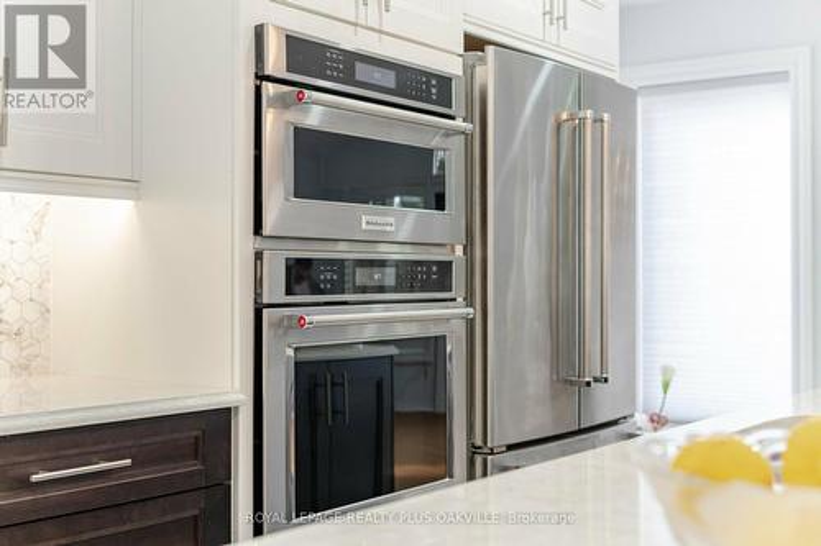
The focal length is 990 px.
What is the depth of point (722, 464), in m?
0.549
